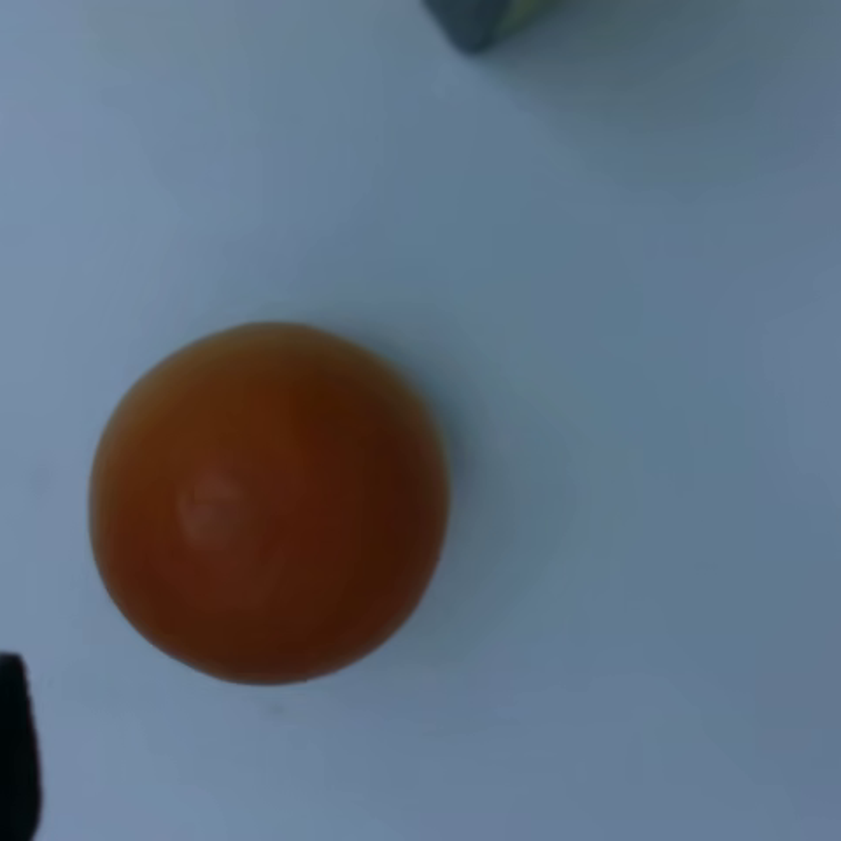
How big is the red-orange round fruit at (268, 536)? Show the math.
Physical span ≈ 6.7 cm
Edges: (268, 325), (268, 682)
Span in the image = 682 − 325 = 357 px
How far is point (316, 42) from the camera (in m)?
0.222
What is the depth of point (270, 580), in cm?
17.5
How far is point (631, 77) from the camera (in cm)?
22.5
